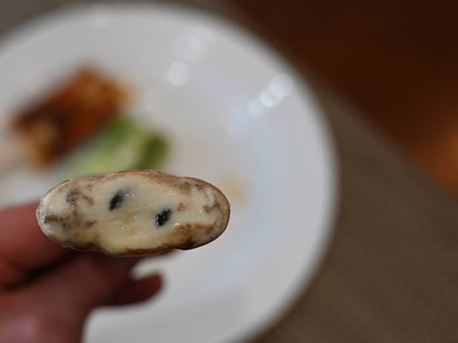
Prompt: gripper aperture needed for the green vegetable piece? No need to be exact.
Response: about 3 cm

Prompt: When you look at this photo, can you tell me which of the two, the oval snack or the green vegetable piece, is positioned farther away from the camera that took it?
Response: the green vegetable piece

Prompt: What's the overall length of the green vegetable piece? No need to be exact.
Response: about 7 cm

Prompt: In this picture, how far from the camera is the white ceramic plate? No need to be exact.
Response: about 54 cm

